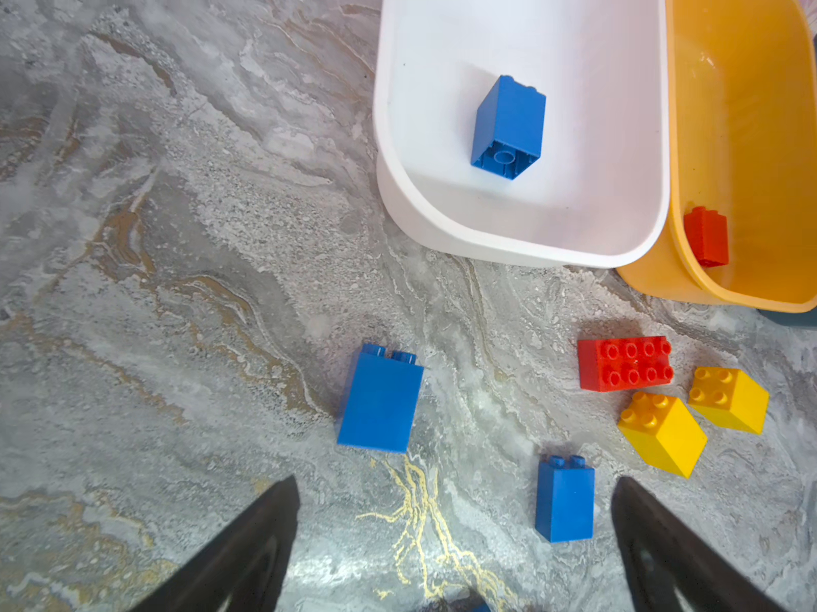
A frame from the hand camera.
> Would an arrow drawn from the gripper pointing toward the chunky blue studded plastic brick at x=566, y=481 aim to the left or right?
right
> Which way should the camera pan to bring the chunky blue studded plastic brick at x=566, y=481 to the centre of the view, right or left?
right
